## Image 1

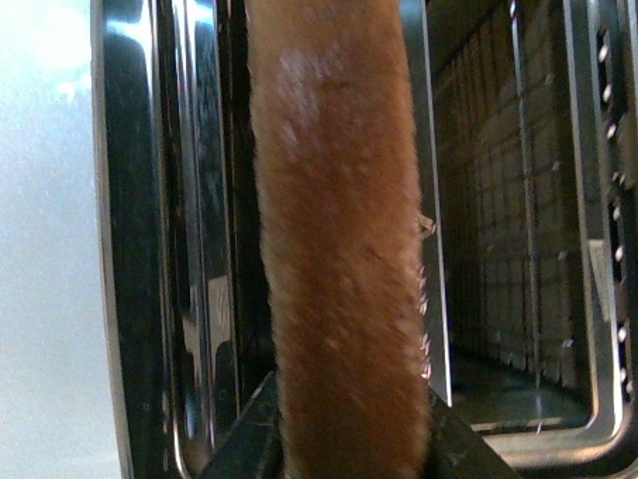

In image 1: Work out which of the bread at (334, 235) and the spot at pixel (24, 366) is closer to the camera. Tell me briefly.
Going with the bread at (334, 235).
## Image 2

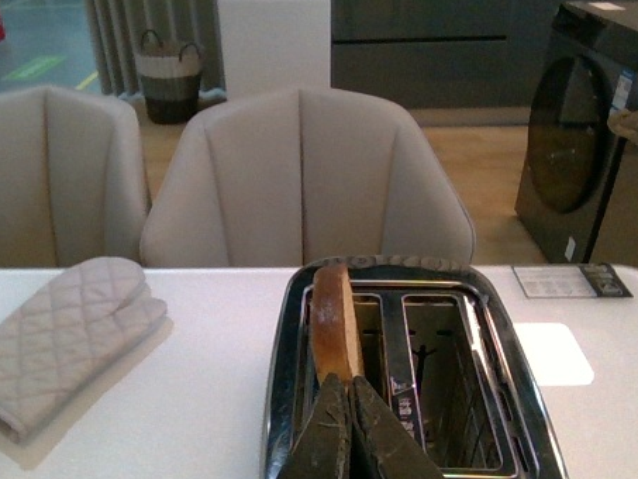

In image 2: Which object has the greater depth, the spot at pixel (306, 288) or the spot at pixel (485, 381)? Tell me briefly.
The more distant is the spot at pixel (306, 288).
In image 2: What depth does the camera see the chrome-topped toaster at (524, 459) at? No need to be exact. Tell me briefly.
It's roughly 27 cm from the lens.
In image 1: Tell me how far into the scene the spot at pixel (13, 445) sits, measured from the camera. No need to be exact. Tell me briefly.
30 cm, roughly.
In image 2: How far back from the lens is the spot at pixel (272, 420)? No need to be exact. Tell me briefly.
Roughly 29 cm from the viewpoint.
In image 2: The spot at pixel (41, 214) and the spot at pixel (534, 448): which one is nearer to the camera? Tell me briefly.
The spot at pixel (534, 448) is the nearer one.
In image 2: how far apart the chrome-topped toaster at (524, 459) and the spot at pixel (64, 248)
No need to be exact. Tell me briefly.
approx 88 cm
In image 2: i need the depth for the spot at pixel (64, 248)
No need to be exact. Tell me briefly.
Roughly 96 cm.
